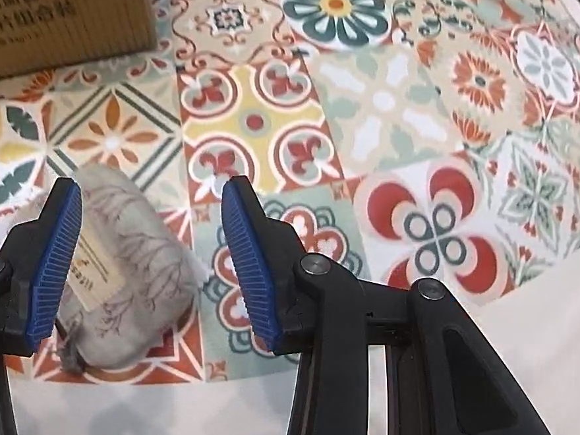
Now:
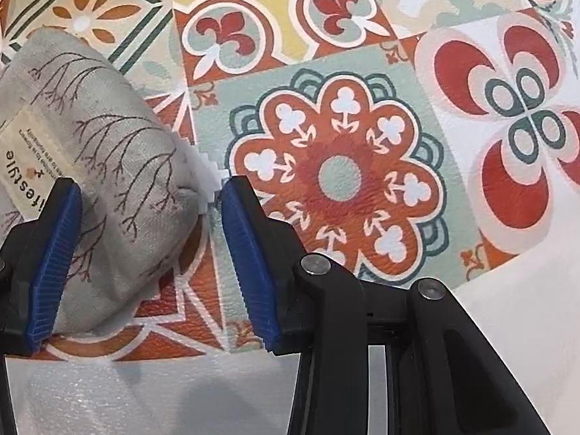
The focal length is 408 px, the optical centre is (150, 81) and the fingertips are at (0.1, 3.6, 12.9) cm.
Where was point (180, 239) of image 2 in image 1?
[180, 311]
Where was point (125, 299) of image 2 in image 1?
[141, 346]
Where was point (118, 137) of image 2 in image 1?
[148, 249]
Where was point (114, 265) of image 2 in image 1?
[137, 325]
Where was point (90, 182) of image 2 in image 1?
[123, 273]
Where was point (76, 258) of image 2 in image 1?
[109, 318]
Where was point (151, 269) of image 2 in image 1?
[160, 328]
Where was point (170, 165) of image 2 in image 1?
[180, 270]
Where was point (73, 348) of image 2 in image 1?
[103, 376]
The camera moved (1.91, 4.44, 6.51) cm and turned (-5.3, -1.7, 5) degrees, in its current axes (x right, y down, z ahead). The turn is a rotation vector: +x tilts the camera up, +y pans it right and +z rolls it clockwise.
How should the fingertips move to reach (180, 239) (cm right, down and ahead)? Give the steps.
In image 1: (180, 311)
Lens distortion: too large to triangulate
Depth ≈ 11.0 cm
Right of the camera ≈ 0.9 cm
Down from the camera ≈ 4.5 cm
From the fingertips = (right, down, depth) − fingertips = (0.9, 4.5, 11.0) − (0.1, 3.6, 12.9) = (0.8, 0.9, -1.9) cm
Would closing now pinch that exact spot? yes
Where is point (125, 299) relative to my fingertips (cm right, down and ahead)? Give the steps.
In image 1: (141, 346)
Lens distortion: too large to triangulate
Depth ≈ 11.1 cm
Right of the camera ≈ -0.8 cm
Down from the camera ≈ 6.6 cm
From the fingertips = (right, down, depth) − fingertips = (-0.8, 6.6, 11.1) − (0.1, 3.6, 12.9) = (-0.9, 3.0, -1.8) cm
Would closing now pinch that exact spot? no
